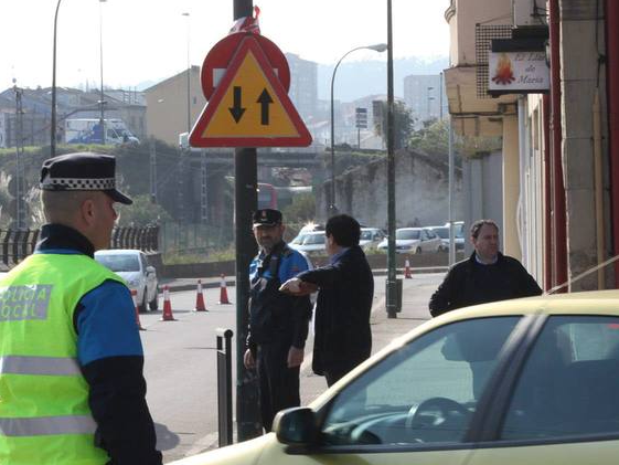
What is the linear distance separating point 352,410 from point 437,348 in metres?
0.37

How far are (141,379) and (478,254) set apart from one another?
26.4 feet

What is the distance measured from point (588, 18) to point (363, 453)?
8.54 meters

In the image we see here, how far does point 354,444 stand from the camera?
21.7ft

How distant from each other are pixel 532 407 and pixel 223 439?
754cm

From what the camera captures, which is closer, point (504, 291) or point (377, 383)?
point (377, 383)

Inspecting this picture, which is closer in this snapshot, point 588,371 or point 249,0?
point 588,371

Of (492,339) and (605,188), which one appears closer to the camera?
(492,339)

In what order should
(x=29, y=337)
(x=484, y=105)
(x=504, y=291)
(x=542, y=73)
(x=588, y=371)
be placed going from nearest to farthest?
(x=29, y=337) → (x=588, y=371) → (x=504, y=291) → (x=542, y=73) → (x=484, y=105)

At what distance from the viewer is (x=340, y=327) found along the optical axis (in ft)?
39.6

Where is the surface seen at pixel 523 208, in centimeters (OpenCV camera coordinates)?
(315, -36, 2804)

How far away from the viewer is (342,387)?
6768mm

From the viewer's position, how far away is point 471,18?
92.5 feet

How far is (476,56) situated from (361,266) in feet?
47.3

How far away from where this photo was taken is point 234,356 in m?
13.4

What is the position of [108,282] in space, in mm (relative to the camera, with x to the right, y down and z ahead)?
(-543, 134, 5149)

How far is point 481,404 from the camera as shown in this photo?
6297 millimetres

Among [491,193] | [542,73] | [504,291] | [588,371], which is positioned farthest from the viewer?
[491,193]

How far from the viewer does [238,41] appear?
37.6 ft

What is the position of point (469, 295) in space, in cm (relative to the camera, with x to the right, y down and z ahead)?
(106, 42, 1261)

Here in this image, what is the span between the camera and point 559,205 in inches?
639

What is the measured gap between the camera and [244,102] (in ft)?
37.6

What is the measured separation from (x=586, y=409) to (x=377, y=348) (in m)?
20.5
